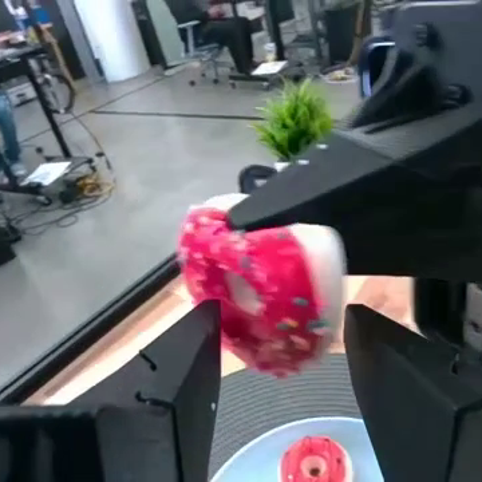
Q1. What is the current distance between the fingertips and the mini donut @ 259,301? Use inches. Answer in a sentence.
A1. The distance separating the mini donut @ 259,301 from the fingertips is 0.6 inches.

